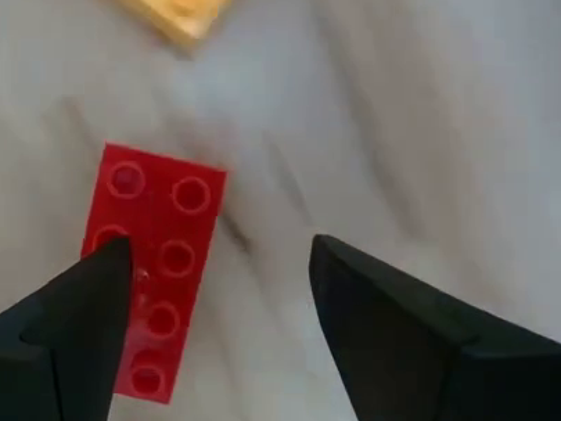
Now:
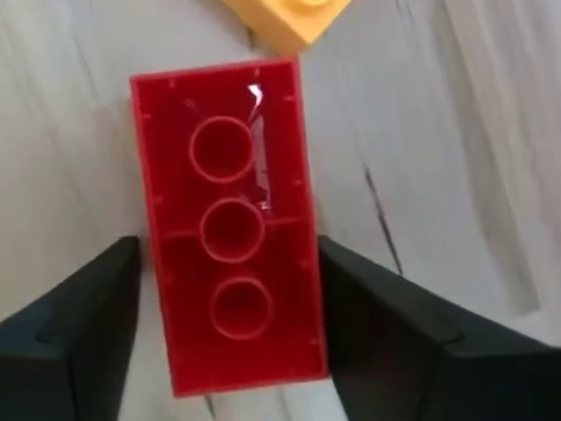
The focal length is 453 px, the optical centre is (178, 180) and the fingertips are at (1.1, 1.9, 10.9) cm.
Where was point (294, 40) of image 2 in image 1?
[187, 38]
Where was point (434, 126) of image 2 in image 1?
[321, 97]
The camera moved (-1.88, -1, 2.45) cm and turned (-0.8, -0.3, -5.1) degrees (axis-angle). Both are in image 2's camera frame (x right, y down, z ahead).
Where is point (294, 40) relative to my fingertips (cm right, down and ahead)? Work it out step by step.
Match in image 1: (187, 38)
Lens distortion: small
With the camera's turn undone = (187, 38) rotated by (0.8, 0.3, 5.1) degrees = (202, 32)
Disparity in x = 202 - 294 = -92 px
Pixels from centre = 202 - 178 = 24 px
Depth = (focal length * move right - pixels from centre * move ahead) / disparity = (453 * (-1.88) - 24 * 2.45) / (-92) = (-851.64 - 58.8) / (-92) = -910.44 / (-92) = 9.9 cm
Right of the camera = (x - centre x) * depth / focal length = (294 - 178) * 9.9 / 453 = 2.5 cm
Down from the camera = (y - centre y) * depth / focal length = (40 - 180) * 9.9 / 453 = -3.1 cm
From the fingertips = (right, down, depth) - fingertips = (2.5, -3.1, 9.9) - (1.1, 1.9, 10.9) = (1.4, -5.0, -1.0) cm
Between the fingers? no
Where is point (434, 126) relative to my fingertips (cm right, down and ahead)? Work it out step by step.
Match in image 1: (321, 97)
Lens distortion: small
With the camera's turn undone = (321, 97) rotated by (0.8, 0.3, 5.1) degrees = (331, 104)
Disparity in x = 331 - 434 = -103 px
Pixels from centre = 331 - 178 = 153 px
Depth = (focal length * move right - pixels from centre * move ahead) / disparity = (453 * (-1.88) - 153 * 2.45) / (-103) = (-851.64 - 374.85) / (-103) = -1226.49 / (-103) = 11.9 cm
Right of the camera = (x - centre x) * depth / focal length = (434 - 178) * 11.9 / 453 = 6.7 cm
Down from the camera = (y - centre y) * depth / focal length = (126 - 180) * 11.9 / 453 = -1.4 cm
From the fingertips = (right, down, depth) - fingertips = (6.7, -1.4, 11.9) - (1.1, 1.9, 10.9) = (5.6, -3.3, 1.0) cm
Between the fingers? no
